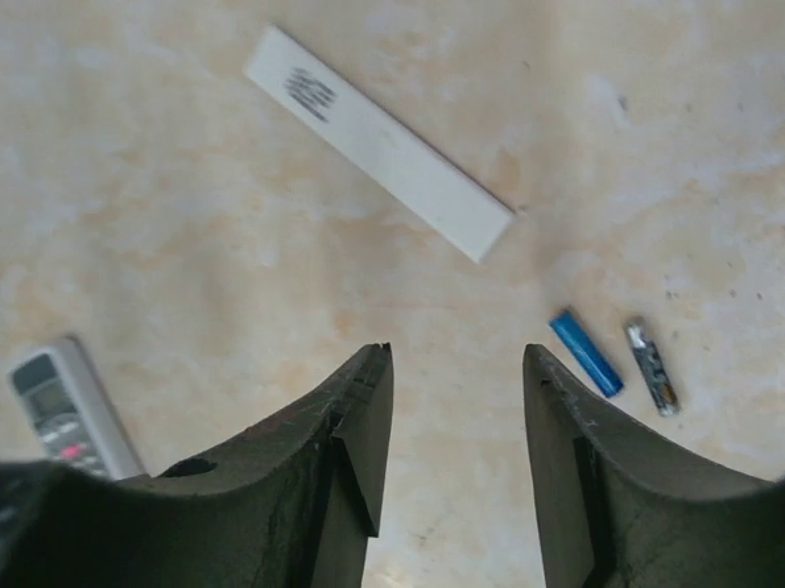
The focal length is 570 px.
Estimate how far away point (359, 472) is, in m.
0.098
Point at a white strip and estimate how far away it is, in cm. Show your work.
Pixel: (358, 127)
Opposite edges: (257, 47), (496, 239)
Size in the image = √((496 - 257)² + (239 - 47)²) = 307 px
Physical size ≈ 15.2 cm
Depth = focal length × physical size / size in the image = 570 × 15.2 / 307 = 28.2 cm
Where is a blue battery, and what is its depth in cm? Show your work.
Pixel: (571, 334)
Opposite edges: (557, 315), (617, 392)
Size in the image = √((617 - 557)² + (392 - 315)²) = 98 px
Physical size ≈ 4.2 cm
Depth = focal length × physical size / size in the image = 570 × 4.2 / 98 = 24.4 cm
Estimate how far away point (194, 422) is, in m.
0.335
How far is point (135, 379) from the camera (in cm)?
34.3
